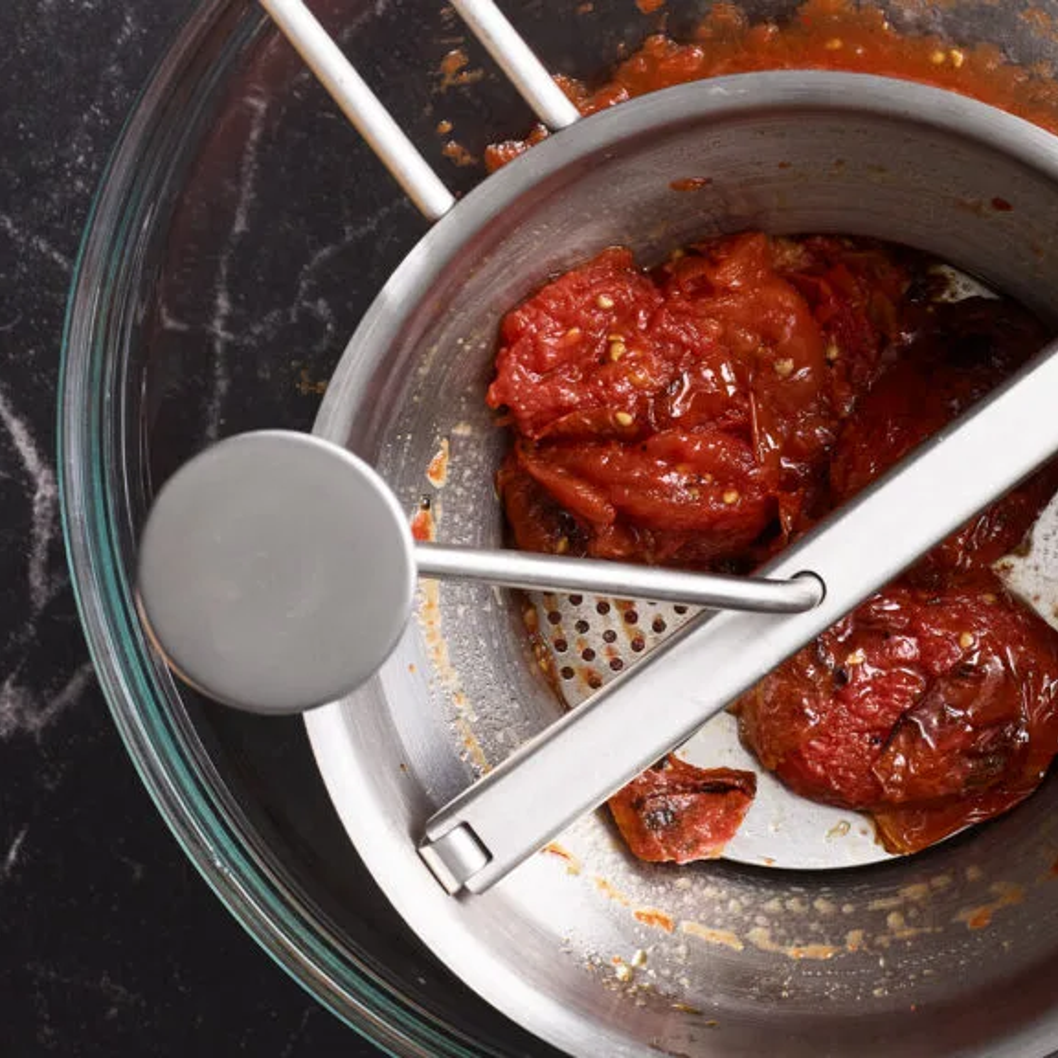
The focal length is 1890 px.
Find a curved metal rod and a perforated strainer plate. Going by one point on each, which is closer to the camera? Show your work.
Curved metal rod: pixel (619, 579), depth ≈ 33.3 cm
Perforated strainer plate: pixel (1040, 575), depth ≈ 44.8 cm
Depths: 33.3 < 44.8
Answer: curved metal rod
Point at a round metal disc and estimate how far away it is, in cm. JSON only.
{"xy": [274, 572], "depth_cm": 31.0}
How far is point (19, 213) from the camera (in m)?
0.472
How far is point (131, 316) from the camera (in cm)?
41.0
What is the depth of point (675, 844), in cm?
43.0
